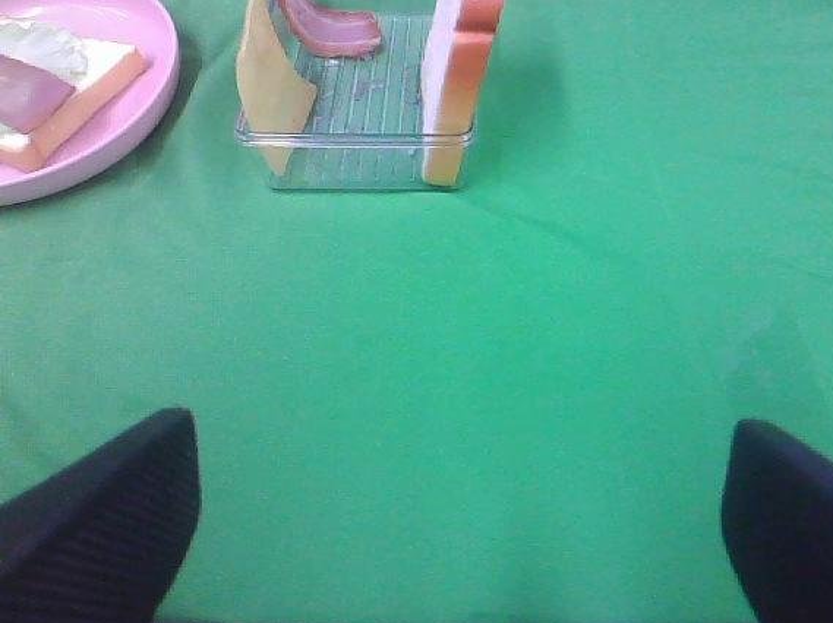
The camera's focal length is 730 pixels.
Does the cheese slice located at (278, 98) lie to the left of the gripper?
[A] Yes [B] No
A
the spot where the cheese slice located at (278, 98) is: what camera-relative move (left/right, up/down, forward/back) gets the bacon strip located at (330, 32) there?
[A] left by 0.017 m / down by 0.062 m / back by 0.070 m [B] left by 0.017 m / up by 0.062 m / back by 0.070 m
A
